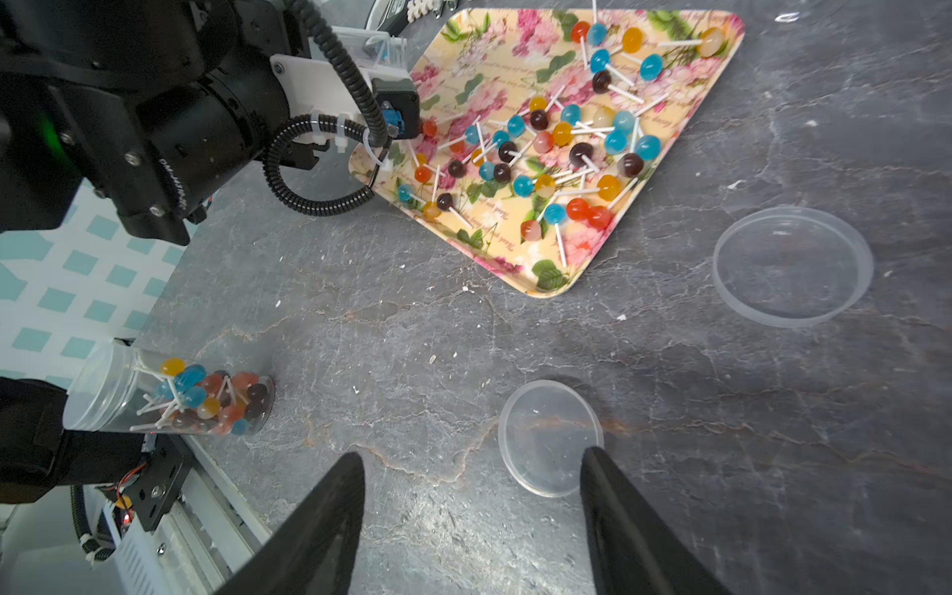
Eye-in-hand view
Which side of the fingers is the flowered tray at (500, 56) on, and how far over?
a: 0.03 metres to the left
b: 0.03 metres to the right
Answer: b
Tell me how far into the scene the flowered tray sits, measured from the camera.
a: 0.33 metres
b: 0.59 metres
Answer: a
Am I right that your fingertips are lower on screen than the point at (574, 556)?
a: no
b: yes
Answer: a
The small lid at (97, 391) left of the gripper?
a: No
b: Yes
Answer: b
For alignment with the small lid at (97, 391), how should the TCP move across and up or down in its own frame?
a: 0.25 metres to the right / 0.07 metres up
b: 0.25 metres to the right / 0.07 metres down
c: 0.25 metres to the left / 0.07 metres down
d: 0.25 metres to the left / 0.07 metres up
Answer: c
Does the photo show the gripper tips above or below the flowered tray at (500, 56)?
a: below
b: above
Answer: a
